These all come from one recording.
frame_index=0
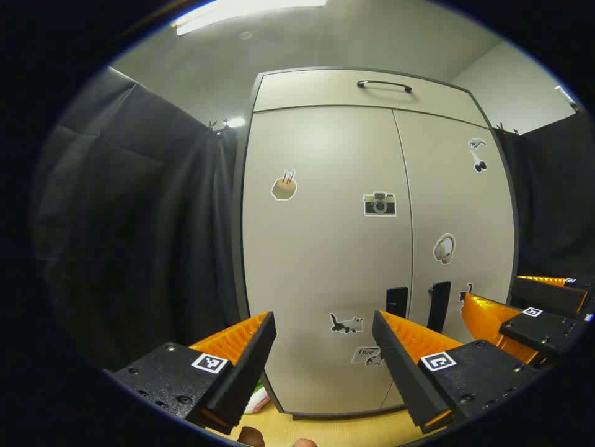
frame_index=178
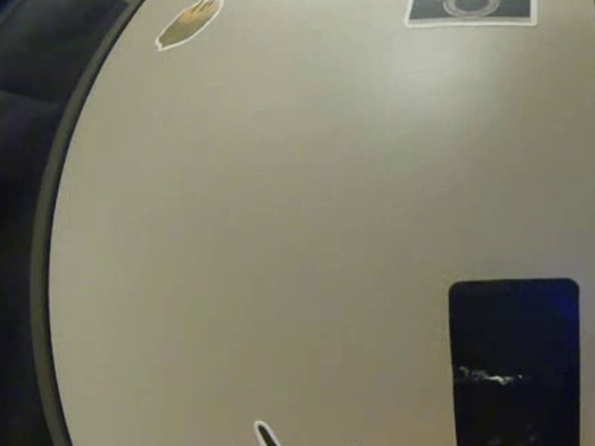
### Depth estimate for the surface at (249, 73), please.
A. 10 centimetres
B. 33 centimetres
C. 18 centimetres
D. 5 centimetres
C

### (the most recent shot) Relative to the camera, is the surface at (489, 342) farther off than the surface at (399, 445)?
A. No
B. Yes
A

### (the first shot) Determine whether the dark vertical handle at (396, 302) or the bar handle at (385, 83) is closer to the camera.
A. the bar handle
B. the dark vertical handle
B

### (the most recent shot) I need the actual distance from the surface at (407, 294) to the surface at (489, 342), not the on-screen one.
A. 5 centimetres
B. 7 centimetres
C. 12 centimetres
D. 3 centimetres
A

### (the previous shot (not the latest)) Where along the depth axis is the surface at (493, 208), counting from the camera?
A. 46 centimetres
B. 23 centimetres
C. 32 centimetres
B

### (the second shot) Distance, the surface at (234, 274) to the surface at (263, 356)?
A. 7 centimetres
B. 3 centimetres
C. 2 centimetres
B

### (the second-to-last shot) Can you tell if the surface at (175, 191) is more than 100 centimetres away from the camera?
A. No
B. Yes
A

